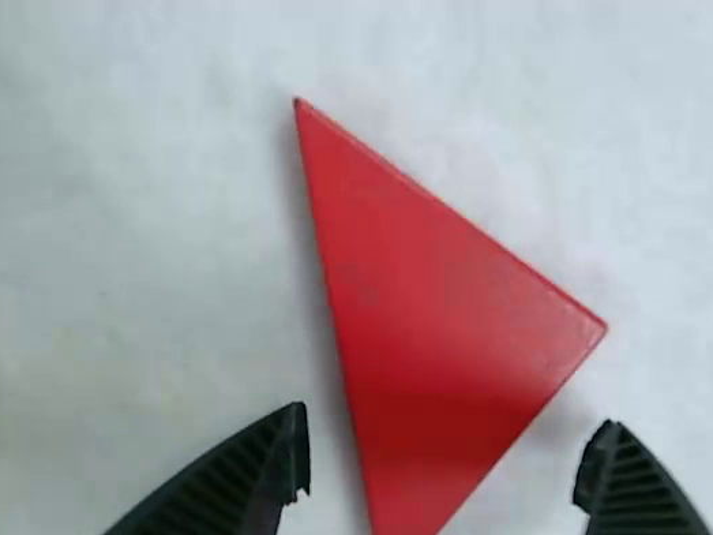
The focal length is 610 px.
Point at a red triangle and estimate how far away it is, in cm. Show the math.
Location: (431, 314)
Edge pixels: (337, 344), (572, 298)
Apparent size = √((572 - 337)² + (344 - 298)²) = 239 px
Real size ≈ 4.3 cm
Depth = focal length × real size / apparent size = 610 × 4.3 / 239 = 11.0 cm
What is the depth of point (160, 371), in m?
0.123
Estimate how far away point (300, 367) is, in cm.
12.1
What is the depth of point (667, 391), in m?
0.120
